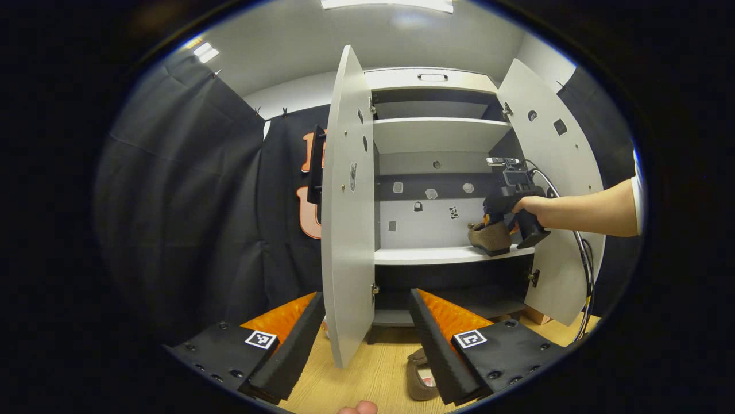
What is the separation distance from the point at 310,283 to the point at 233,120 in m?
1.192

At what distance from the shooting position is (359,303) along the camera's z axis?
0.312m

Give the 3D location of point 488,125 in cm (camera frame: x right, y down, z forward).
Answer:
(41.0, -32.3, 45.2)

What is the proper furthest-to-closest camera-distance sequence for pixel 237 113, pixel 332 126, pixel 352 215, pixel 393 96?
pixel 237 113 > pixel 393 96 > pixel 352 215 > pixel 332 126

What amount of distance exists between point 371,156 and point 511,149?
49.8 centimetres

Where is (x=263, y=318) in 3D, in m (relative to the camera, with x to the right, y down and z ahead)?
(-0.069, 0.083, 0.090)

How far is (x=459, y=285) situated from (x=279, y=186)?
1137mm

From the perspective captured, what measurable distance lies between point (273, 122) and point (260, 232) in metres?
0.945

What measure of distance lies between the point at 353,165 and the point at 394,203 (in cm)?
47.2

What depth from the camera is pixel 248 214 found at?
0.856 metres

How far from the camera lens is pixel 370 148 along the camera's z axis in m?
0.455

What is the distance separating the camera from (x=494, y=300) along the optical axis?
43.0 cm

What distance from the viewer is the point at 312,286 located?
0.995 metres

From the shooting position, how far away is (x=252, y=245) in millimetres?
858

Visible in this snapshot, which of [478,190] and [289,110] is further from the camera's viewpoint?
[289,110]

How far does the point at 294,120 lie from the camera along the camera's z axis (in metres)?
1.133

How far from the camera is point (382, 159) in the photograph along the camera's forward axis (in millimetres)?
783

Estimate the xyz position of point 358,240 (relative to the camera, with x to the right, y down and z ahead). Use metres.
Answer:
(-0.013, 0.061, 0.327)

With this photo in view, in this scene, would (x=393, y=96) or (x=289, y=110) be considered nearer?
(x=393, y=96)

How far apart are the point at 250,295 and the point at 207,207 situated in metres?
0.558

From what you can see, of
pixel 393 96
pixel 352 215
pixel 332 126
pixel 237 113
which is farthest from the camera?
pixel 237 113

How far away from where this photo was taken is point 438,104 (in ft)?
1.907

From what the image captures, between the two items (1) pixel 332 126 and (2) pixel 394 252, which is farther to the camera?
(2) pixel 394 252
